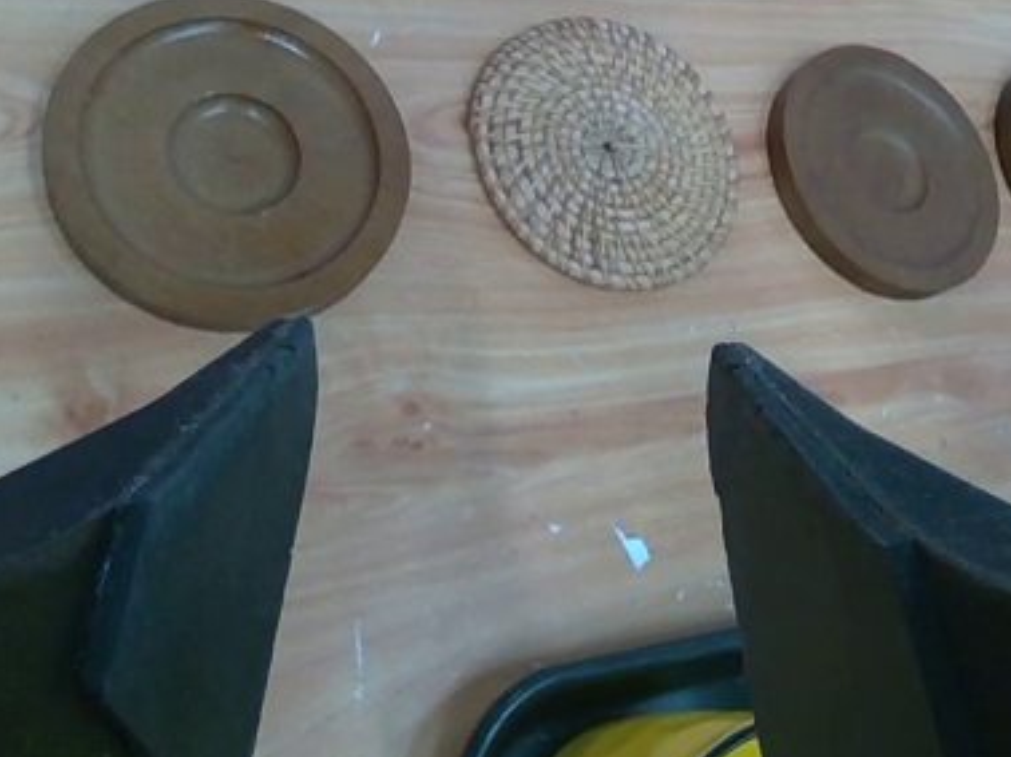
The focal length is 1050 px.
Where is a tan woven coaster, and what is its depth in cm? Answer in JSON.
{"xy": [600, 137], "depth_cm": 37.7}
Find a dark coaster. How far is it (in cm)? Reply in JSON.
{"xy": [226, 145], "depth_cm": 32.1}
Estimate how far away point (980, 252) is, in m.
0.423
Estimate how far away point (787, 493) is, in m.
0.104
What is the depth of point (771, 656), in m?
0.108
